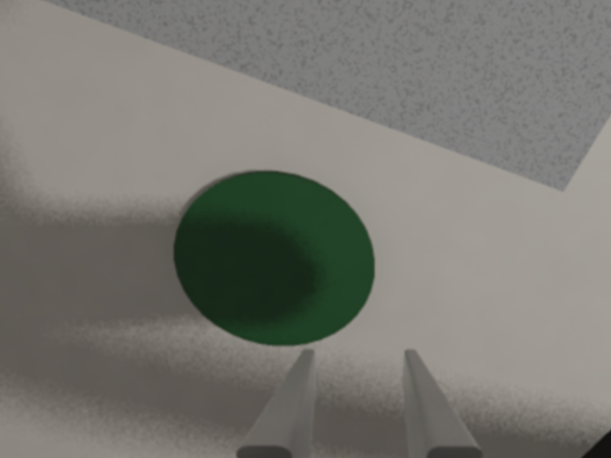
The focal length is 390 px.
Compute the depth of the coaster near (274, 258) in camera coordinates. It's about 20.0 cm away.
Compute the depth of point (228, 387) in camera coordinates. It's about 24.8 cm away.
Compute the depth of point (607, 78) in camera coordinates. It's about 14.8 cm away.
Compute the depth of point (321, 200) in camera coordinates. It's about 18.3 cm away.
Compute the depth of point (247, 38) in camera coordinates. It's about 16.2 cm away.
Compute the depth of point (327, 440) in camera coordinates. It's about 26.0 cm away.
